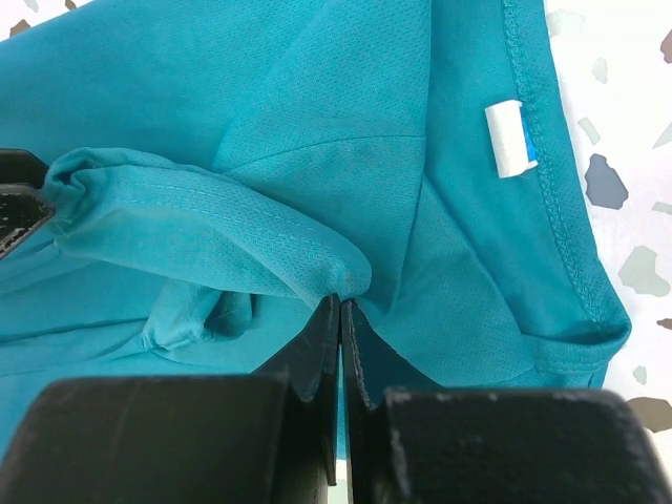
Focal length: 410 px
### is point (x=421, y=431) closer than 5 centimeters to the camera
[A] Yes
[B] No
A

### Estimate how far from the lens point (x=360, y=257) is.
[A] 9.5 centimeters
[B] 15.0 centimeters
B

### is the small white tag at (x=511, y=137) more distant from the lens than point (x=2, y=350)
[A] No
[B] Yes
A

### Kindly provide the distance between point (x=2, y=350) and the small white tag at (x=511, y=137).
[A] 53.5 centimeters
[B] 28.5 centimeters
[C] 15.2 centimeters
B

### Depth-wise, point (x=320, y=368) or point (x=392, y=60): which comes first?
[A] point (x=320, y=368)
[B] point (x=392, y=60)
A

### Please compute the straight-line distance between point (x=65, y=215) and point (x=392, y=60).
[A] 45.4 centimeters
[B] 14.1 centimeters
[C] 25.3 centimeters
[D] 81.5 centimeters
B

### Estimate depth: point (x=65, y=215).
[A] 92.9 centimeters
[B] 52.3 centimeters
[C] 29.5 centimeters
[D] 16.6 centimeters
D

### Give me the range from the camera to point (x=505, y=308).
[A] 41.0 centimeters
[B] 25.5 centimeters
[C] 15.9 centimeters
[D] 9.9 centimeters
C

